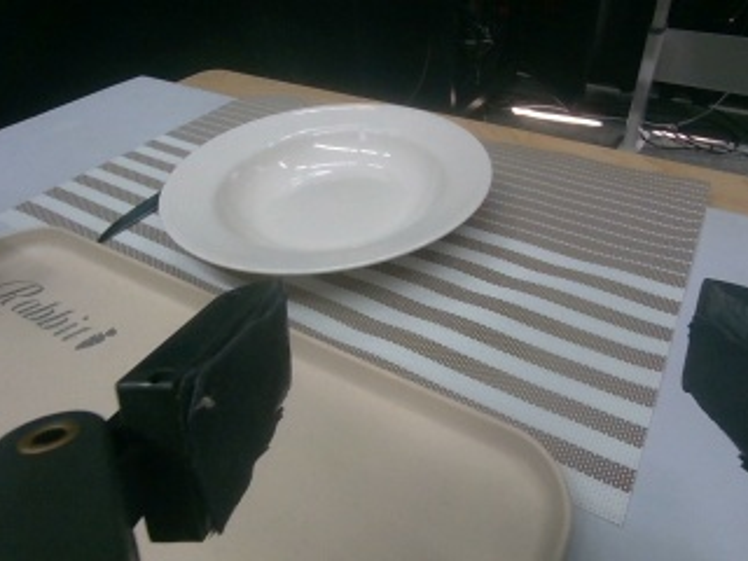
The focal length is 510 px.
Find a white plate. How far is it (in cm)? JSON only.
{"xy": [333, 185], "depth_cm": 37.4}
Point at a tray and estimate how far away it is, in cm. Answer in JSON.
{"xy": [398, 478], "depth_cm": 20.9}
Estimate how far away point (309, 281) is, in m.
0.306
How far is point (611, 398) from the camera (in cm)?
23.9
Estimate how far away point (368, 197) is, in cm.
36.1
